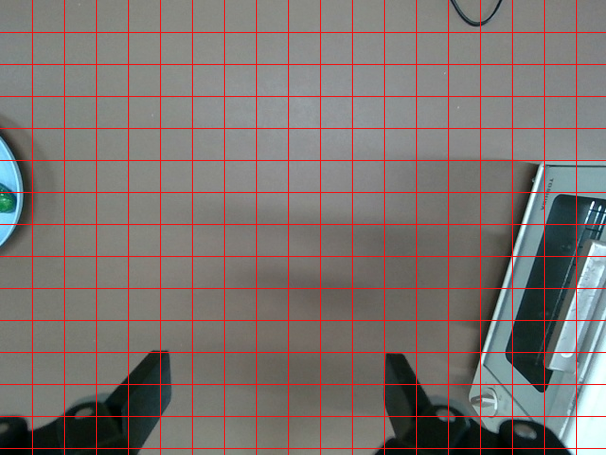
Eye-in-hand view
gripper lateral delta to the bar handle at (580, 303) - 27 cm to the right
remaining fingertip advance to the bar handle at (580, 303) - 19 cm
